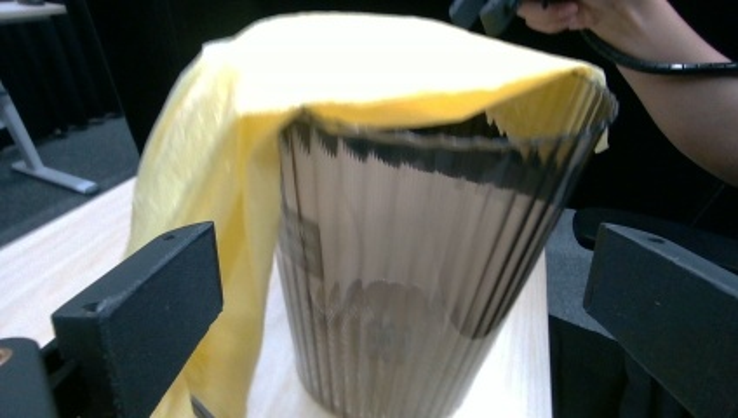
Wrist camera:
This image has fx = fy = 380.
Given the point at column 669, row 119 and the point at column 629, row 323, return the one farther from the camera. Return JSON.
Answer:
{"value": "point at column 669, row 119"}
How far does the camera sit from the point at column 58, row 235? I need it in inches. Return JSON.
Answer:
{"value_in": 18.1}
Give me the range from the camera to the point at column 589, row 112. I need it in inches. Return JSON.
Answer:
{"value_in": 8.4}
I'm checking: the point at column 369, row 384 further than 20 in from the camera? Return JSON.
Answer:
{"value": false}
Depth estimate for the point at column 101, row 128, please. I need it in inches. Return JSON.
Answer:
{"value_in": 90.7}
